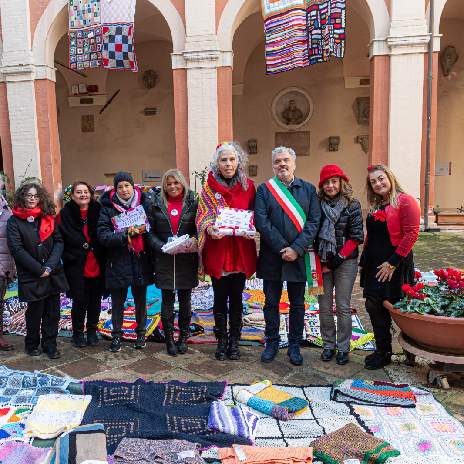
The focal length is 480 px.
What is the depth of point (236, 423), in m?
3.002
